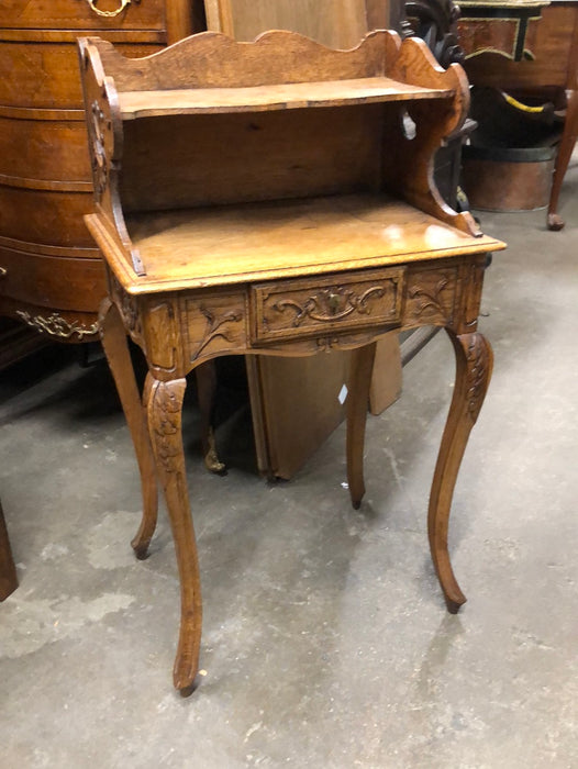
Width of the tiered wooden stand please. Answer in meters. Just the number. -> 0.64
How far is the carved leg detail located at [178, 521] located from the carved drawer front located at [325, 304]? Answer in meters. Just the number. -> 0.42
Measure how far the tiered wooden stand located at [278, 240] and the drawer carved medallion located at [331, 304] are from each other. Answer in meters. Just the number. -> 0.15
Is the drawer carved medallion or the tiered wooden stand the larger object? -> tiered wooden stand
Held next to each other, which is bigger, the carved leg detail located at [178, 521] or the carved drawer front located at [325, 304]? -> carved leg detail
